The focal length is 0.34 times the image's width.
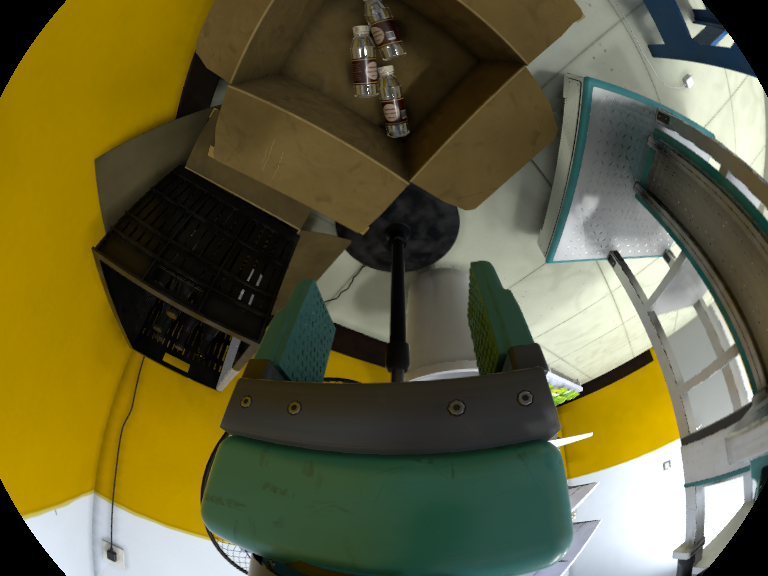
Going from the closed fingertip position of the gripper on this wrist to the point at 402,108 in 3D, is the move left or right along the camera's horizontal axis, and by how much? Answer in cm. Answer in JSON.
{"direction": "right", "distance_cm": 3.5}

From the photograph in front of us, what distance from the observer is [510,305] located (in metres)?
0.087

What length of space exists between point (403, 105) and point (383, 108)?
1.78 inches

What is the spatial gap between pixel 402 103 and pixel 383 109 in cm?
4.5

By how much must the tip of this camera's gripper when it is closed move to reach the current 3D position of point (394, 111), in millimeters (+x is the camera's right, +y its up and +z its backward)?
(17, 392, -344)

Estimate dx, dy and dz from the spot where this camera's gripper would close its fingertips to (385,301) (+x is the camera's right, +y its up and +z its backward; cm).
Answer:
(0.1, -5.1, -94.8)

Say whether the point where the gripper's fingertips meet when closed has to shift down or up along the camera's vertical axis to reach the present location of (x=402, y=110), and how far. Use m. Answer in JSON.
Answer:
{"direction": "up", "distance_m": 0.399}

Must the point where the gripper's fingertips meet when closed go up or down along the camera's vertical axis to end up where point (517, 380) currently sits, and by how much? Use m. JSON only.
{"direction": "down", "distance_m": 0.018}

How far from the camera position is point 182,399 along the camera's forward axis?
637 mm

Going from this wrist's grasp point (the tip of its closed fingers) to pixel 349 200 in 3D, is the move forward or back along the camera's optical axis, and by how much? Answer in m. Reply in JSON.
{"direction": "forward", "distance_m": 0.328}

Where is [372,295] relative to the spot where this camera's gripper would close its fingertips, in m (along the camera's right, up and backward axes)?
(-0.052, -0.025, -0.920)

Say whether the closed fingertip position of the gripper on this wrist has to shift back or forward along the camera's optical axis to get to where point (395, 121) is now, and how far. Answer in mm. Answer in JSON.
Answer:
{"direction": "forward", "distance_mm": 362}

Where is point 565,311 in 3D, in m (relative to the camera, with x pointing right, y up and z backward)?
(0.940, -0.122, -1.107)

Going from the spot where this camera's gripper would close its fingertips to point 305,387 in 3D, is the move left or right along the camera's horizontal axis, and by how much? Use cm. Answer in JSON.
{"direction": "left", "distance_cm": 2.8}

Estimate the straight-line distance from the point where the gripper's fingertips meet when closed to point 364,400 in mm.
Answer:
73

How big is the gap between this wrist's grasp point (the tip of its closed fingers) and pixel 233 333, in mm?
358

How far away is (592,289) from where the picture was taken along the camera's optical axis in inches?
38.18

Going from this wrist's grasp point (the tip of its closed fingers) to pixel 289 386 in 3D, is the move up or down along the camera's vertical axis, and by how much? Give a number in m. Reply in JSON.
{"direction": "down", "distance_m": 0.023}

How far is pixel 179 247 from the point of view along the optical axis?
1.182 ft

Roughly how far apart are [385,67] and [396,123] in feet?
0.444
